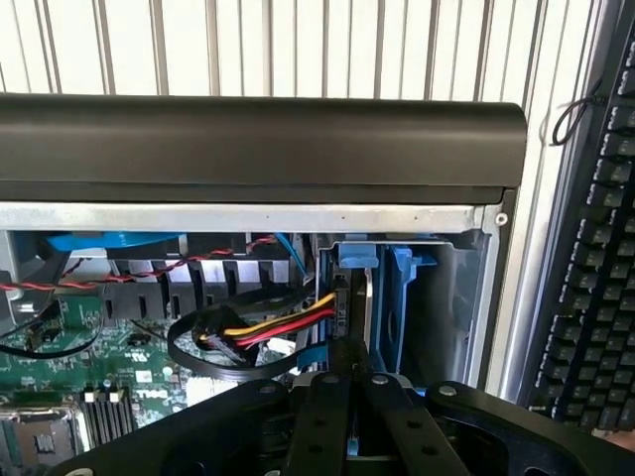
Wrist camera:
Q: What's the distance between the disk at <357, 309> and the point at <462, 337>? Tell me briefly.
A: roughly 6 centimeters
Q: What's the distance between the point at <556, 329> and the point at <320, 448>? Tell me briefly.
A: roughly 33 centimeters
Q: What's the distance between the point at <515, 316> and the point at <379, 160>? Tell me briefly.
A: roughly 29 centimeters
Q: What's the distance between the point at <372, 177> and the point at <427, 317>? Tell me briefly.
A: roughly 13 centimeters
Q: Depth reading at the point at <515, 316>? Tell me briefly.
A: That's 36 centimeters.
